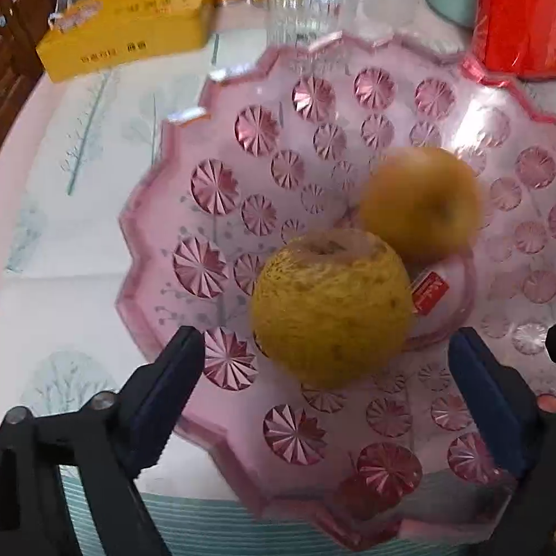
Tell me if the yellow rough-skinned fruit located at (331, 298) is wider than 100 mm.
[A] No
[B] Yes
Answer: A
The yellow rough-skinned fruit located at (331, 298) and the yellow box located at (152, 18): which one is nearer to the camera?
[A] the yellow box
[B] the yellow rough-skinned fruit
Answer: B
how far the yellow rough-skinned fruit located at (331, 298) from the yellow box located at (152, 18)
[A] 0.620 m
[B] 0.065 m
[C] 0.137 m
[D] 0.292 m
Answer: D
